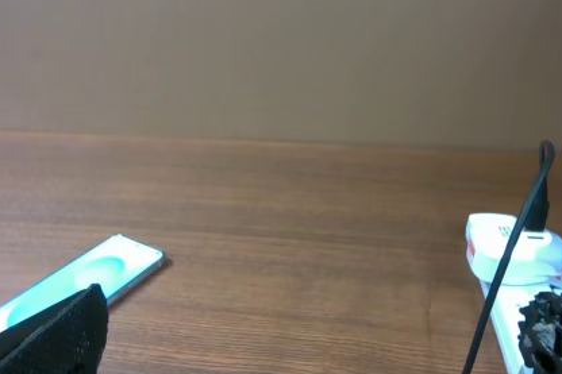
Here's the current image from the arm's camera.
How far apart sideways are the gripper tips and the phone at (120, 262), and in what direction?
=> Left by 6.7 in.
Question for the scene: gripper goes 20 in ahead in its facing direction — is the phone at (120, 262) still beyond it? True or false?
=> False.
